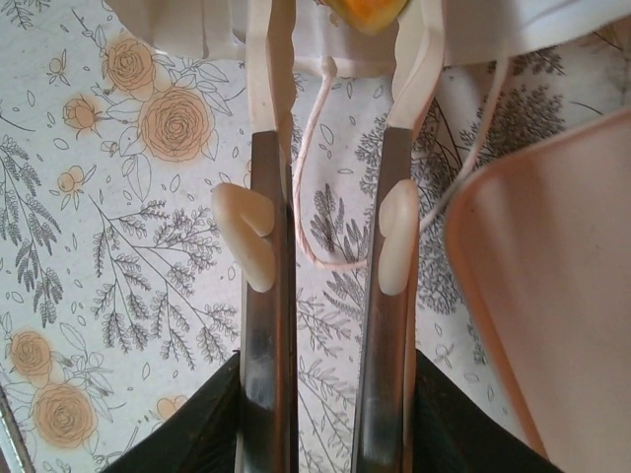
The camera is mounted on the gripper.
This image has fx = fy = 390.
| the floral cloth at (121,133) lateral position vs fingertips (millimetres; count right as positive) | -108 |
| sideways offset of the pink tray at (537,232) from fingertips (millimetres; use signs: + is right) | 102 |
| the floral cloth vertical misalignment, end effector frame (millimetres; use signs: + is up) | 30 |
| remaining stroke from fingertips to the floral cloth (millimetres) | 138 |
| end effector to the pink tray axial (millimetres) | 91 |
